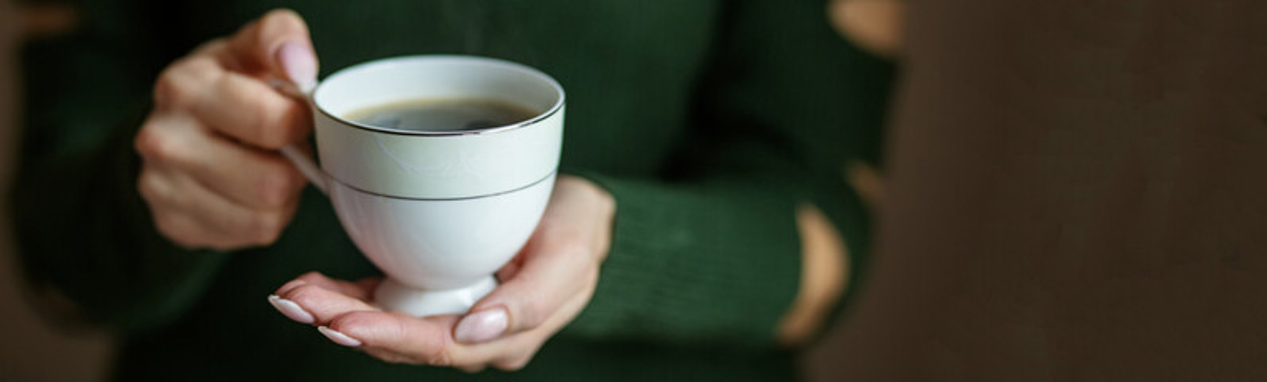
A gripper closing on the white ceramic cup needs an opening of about 8.6 cm.
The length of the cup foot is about 4.2 cm.
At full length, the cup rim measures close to 8.7 cm.
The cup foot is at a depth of 44.5 cm.
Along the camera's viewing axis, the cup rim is 45.7 cm out.
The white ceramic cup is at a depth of 39.3 cm.
